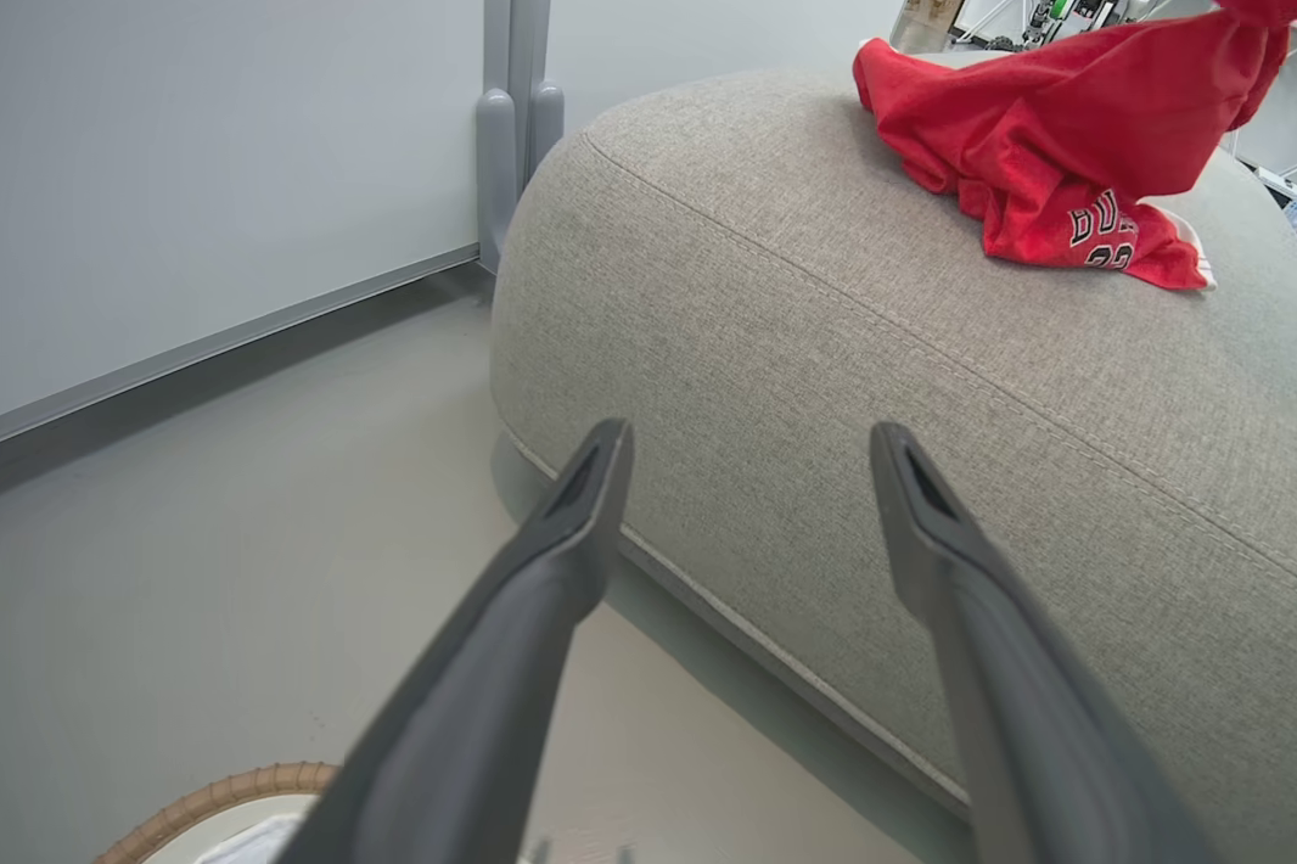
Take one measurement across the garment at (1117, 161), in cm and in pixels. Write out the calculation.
Actual span ≈ 12.1 cm
Edges: (1097, 30), (1135, 276)
Apparent span = sqrt((1135 - 1097)^2 + (276 - 30)^2) = 249 px
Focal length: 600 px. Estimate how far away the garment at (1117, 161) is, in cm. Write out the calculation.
Depth = focal length * actual span / apparent span = 600 * 12.1 / 249 = 29.2 cm
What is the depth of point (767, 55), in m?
0.905
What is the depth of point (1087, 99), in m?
0.261
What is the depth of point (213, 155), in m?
0.392
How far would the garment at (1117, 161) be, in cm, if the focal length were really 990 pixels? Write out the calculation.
Depth = focal length * actual span / apparent span = 990 * 12.1 / 249 = 48.1 cm
